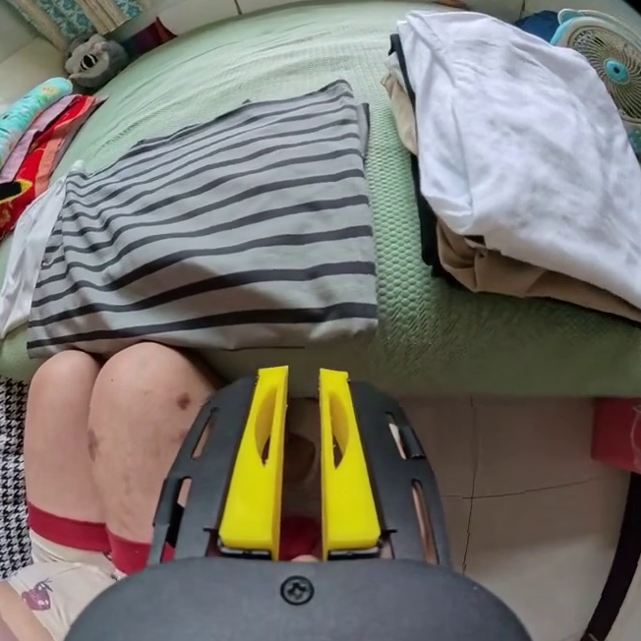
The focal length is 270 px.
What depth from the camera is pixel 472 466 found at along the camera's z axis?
66.0cm

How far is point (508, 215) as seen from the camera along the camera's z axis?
0.14 meters

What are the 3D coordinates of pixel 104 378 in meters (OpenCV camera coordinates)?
(-0.231, 0.051, 0.234)

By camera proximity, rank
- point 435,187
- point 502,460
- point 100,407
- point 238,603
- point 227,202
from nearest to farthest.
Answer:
1. point 238,603
2. point 435,187
3. point 100,407
4. point 227,202
5. point 502,460

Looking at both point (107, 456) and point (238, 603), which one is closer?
point (238, 603)

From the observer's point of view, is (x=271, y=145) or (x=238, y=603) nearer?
(x=238, y=603)

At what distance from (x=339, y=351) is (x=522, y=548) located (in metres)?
0.94

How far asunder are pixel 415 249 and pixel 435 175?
0.329ft

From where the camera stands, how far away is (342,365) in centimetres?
30.2

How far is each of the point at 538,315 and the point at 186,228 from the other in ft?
1.34

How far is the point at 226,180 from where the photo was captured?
12.75 inches

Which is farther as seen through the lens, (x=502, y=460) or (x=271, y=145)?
(x=502, y=460)

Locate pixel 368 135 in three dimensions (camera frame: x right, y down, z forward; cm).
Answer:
(6.8, -26.8, 35.2)

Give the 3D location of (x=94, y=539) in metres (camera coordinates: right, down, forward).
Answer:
(-0.339, 0.301, 0.228)

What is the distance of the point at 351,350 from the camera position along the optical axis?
0.29 meters

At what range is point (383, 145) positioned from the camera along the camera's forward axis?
1.113 ft

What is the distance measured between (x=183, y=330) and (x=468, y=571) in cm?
100.5

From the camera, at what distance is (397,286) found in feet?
0.91

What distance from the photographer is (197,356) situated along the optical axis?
298 mm

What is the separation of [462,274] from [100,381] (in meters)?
0.37

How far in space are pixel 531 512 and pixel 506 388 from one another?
725mm

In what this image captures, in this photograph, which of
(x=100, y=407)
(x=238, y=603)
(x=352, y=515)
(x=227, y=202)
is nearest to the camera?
(x=238, y=603)

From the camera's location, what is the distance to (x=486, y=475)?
25.31 inches
